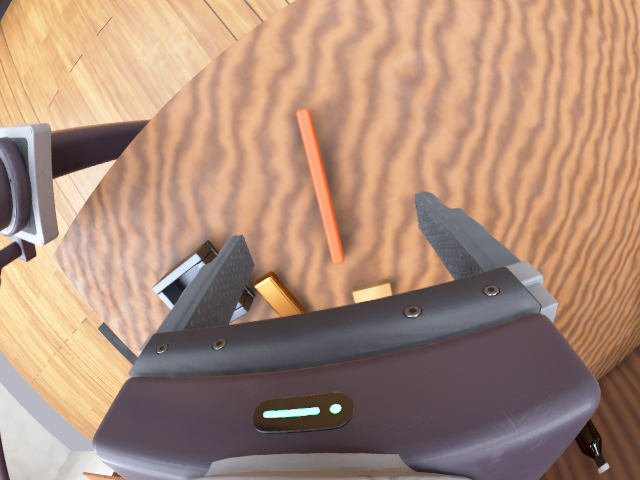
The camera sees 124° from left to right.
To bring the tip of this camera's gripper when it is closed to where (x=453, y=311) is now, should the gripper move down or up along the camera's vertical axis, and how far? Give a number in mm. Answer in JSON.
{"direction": "down", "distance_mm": 22}

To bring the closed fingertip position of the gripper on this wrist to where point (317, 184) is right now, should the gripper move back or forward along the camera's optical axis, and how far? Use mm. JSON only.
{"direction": "forward", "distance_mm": 124}

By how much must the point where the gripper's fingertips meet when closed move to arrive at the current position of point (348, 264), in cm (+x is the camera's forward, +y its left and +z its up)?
(18.6, -2.9, -3.6)

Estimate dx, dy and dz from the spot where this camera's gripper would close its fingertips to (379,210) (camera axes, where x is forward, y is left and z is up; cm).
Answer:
(15.7, -6.3, 2.9)

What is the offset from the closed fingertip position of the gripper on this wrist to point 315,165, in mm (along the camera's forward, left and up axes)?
(116, 11, 72)

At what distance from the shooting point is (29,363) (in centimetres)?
207.3

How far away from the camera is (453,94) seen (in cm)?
28.4

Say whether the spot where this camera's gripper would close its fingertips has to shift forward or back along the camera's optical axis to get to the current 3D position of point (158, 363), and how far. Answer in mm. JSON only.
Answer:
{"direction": "back", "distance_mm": 116}

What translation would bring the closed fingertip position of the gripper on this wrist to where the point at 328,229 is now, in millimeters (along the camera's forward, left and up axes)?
(143, -3, 6)

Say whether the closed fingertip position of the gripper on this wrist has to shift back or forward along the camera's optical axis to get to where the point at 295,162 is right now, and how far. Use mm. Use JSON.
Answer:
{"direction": "forward", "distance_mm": 139}

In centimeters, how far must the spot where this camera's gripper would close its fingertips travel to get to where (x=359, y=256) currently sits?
18.7

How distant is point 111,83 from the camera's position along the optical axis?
1033mm

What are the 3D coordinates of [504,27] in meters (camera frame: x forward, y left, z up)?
(0.242, -0.223, 0.256)

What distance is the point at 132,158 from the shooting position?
32.6 centimetres

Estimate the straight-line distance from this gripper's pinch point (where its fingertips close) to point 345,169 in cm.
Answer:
15.9

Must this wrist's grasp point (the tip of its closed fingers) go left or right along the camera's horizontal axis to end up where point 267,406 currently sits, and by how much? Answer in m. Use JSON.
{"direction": "left", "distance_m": 0.017}

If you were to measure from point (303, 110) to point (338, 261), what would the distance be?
17.3 centimetres

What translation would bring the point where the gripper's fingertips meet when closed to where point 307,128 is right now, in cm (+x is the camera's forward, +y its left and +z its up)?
(10.1, 1.9, 10.8)
